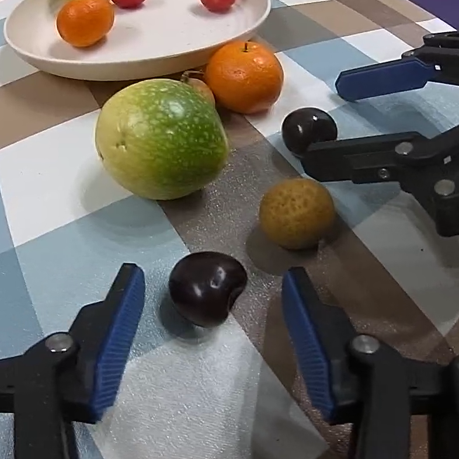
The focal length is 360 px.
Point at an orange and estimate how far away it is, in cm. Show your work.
Position in the image: (243, 74)
Edges: (207, 64), (281, 89)
Size in pixels = √((281 - 207)² + (89 - 64)²) = 78 px
Physical size ≈ 4.0 cm
Depth = focal length × physical size / size in pixels = 360 × 4.0 / 78 = 18.5 cm
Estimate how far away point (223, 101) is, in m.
0.182
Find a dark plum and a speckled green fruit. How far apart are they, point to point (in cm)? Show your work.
Dark plum: at (204, 282), depth ≈ 10.9 cm
Speckled green fruit: at (162, 142), depth ≈ 12.2 cm
Gap in the image plane ≈ 4.7 cm
Depth gap = 12.2 - 10.9 = 1.3 cm
Total distance = √(gap in the image plane² + depth gap²) = √(4.7² + 1.3²) = 4.9 cm
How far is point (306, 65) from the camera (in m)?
0.231
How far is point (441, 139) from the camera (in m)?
0.111
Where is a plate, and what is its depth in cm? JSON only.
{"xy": [169, 34], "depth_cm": 24.2}
